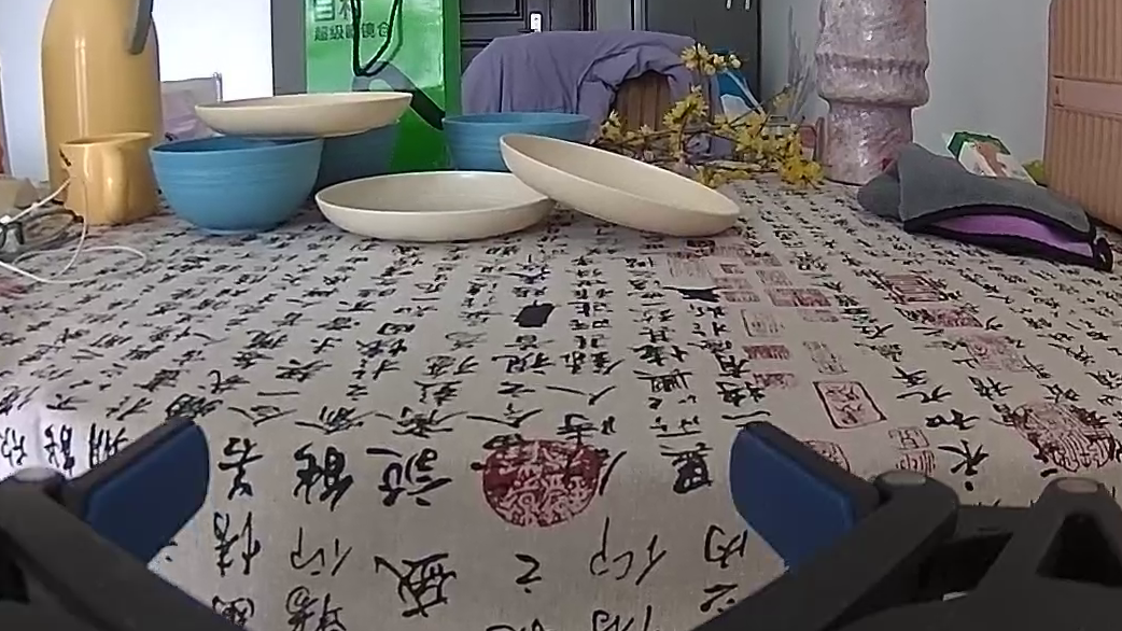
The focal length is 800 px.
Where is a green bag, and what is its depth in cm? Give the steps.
Pixel: (377, 6)
Edge pixels: (304, 59), (460, 56)
Apparent size = √((460 - 304)² + (59 - 56)²) = 156 px
Physical size ≈ 18.7 cm
Distance from the camera = focal length · physical size / apparent size = 800 · 18.7 / 156 = 95.9 cm
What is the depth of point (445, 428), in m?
0.300
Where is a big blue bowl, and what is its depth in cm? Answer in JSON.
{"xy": [215, 182], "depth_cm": 59.6}
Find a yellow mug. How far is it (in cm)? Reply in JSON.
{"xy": [108, 172], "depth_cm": 65.6}
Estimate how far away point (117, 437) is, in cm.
29.5
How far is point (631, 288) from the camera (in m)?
0.476
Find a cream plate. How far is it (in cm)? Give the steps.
Pixel: (563, 177)
Edge pixels: (502, 150), (729, 226)
Apparent size = √((729 - 502)² + (226 - 150)²) = 239 px
Physical size ≈ 17.7 cm
Distance from the camera = focal length · physical size / apparent size = 800 · 17.7 / 239 = 59.2 cm
